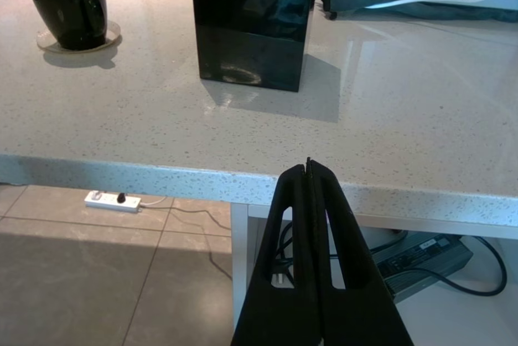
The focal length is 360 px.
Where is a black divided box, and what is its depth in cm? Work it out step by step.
Pixel: (249, 19)
Edges: (196, 39), (306, 39)
Apparent span = 306 - 196 = 110 px
True span ≈ 12.4 cm
Distance from the camera = focal length * true span / apparent span = 360 * 12.4 / 110 = 40.6 cm
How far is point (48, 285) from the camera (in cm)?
105.4
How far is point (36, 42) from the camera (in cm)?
48.4
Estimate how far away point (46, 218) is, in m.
1.223
